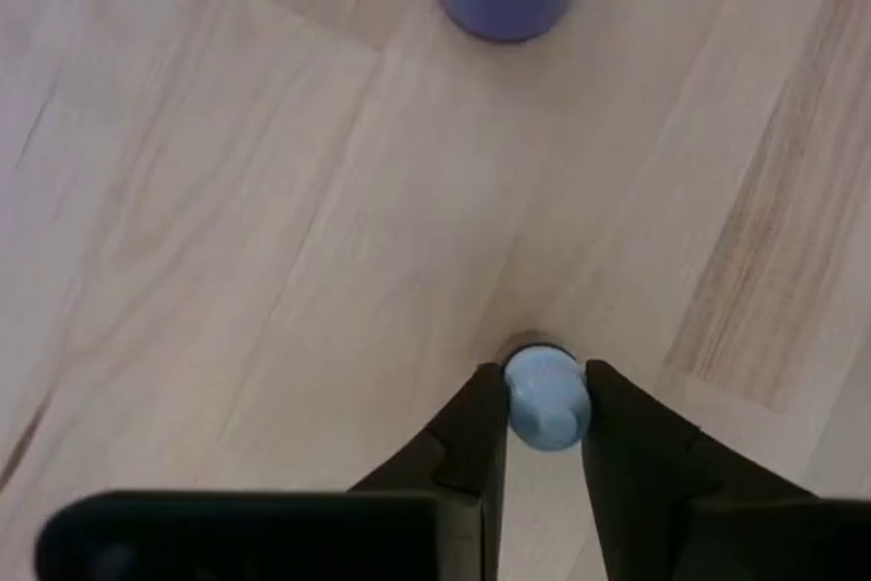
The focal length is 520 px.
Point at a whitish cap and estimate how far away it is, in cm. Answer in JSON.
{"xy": [544, 388], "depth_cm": 9.2}
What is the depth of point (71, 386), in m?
0.122
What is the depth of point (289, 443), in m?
0.126
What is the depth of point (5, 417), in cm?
12.1
